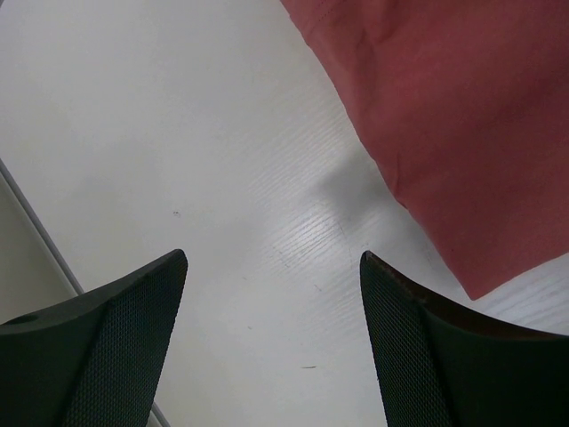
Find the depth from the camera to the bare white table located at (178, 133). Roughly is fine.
11 inches
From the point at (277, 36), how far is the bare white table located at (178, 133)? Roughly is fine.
4 inches
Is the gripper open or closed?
Open
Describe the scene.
A plain white surface fills most of the view, with a few small dark marks on it. A piece of dark red fabric lies at the upper right. Two black gripper fingers reach in from the bottom edge.
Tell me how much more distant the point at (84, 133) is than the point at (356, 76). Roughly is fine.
5 inches
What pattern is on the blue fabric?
The fabric is dark red, and looks plain.
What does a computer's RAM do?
Holds data in use temporarily
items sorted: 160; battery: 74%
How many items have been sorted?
160 items
